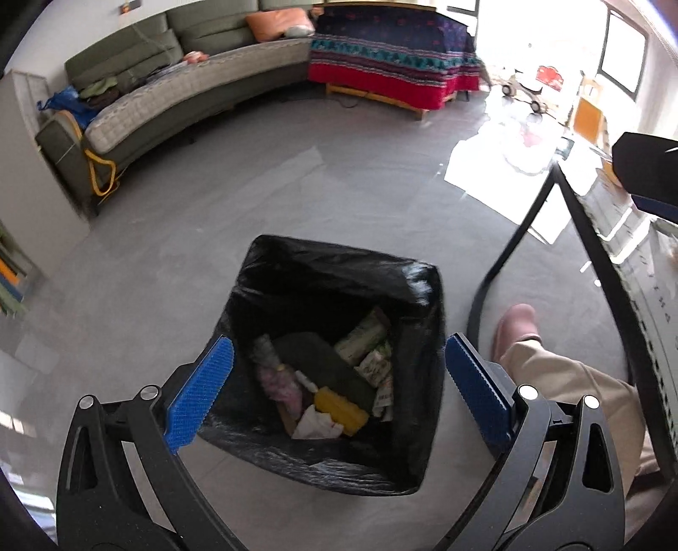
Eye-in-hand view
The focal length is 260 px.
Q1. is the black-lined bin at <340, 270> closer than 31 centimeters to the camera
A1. No

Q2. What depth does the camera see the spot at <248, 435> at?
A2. 30.2 centimeters

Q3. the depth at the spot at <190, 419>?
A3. 6.6 centimeters

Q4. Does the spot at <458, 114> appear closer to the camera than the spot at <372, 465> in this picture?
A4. No

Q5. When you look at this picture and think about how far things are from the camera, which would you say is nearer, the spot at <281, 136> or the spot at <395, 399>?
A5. The spot at <395, 399>

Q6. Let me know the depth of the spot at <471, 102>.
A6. 160.3 centimeters

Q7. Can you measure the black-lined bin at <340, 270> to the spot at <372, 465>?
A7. 29.7 centimeters

